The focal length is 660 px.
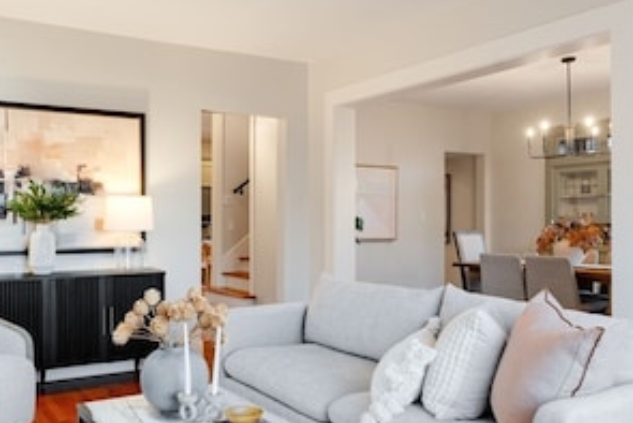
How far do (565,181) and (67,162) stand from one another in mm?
5840

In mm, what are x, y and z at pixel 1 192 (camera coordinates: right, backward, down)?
(-2131, -4213, -131)

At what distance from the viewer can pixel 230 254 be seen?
27.3 feet

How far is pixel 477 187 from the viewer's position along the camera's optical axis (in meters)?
8.81

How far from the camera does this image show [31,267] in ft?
13.8

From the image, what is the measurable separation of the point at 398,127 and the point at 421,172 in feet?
2.11

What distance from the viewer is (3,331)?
3.19m

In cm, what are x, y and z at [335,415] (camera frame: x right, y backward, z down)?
(6, -251, 77)

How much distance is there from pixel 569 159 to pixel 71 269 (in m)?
5.83

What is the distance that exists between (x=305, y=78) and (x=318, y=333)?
2869 millimetres

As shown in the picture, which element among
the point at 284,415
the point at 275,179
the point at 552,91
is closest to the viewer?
the point at 284,415

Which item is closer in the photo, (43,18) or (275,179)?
(43,18)

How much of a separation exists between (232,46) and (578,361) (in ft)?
12.7

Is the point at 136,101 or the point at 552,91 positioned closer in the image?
the point at 136,101

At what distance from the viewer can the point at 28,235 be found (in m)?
4.31

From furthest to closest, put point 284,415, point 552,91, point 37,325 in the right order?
point 552,91
point 37,325
point 284,415

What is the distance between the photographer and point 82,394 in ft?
13.5

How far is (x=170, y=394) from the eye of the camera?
7.37ft

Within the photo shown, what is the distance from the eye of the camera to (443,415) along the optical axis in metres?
2.24

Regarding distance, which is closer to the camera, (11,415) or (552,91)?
(11,415)

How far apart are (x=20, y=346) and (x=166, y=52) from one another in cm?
265

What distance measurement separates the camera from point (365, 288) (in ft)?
11.2

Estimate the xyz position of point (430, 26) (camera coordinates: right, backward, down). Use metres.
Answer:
(0.74, -4.47, -1.23)
